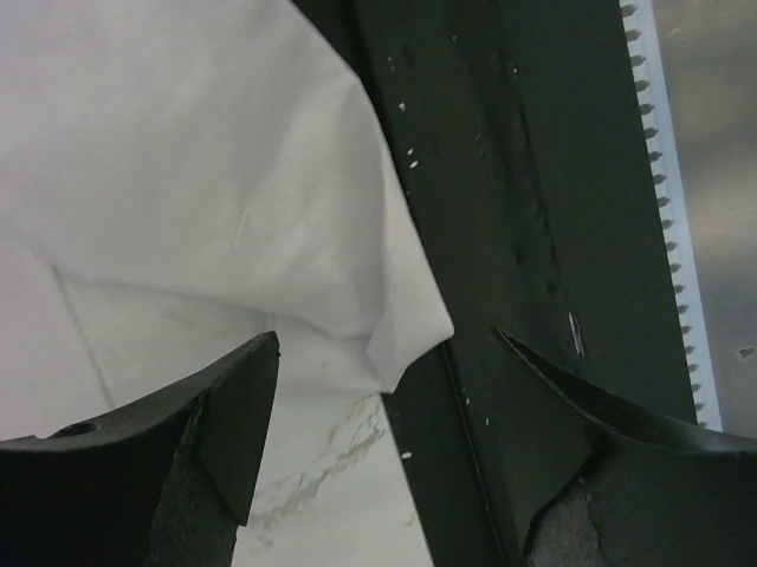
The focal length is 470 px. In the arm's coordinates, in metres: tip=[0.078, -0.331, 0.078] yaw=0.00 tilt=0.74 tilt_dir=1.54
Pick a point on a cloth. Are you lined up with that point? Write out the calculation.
Cloth: at (201, 186)
Spot straight below the gripper: (378, 313)
Offset right in the image ≈ -0.078 m
Offset up in the image ≈ 0.055 m
Image right, in the arm's axes = (cos(yaw), sin(yaw)) = (cos(0.00), sin(0.00)) = (1.000, 0.000)
Image up, in the arm's axes = (-sin(yaw), cos(yaw)) = (0.000, 1.000)
Move = offset right × image right + offset up × image up = -0.078 × (1.000, 0.000) + 0.055 × (0.000, 1.000) = (-0.078, 0.055) m
Goal = tip + move = (0.078, -0.331) + (-0.078, 0.055) = (0.000, -0.276) m
Distance to move = √((-0.078)² + 0.055²) = 0.095 m
Lined up (within 0.02 m)? 0.095 ≥ 0.02, so no
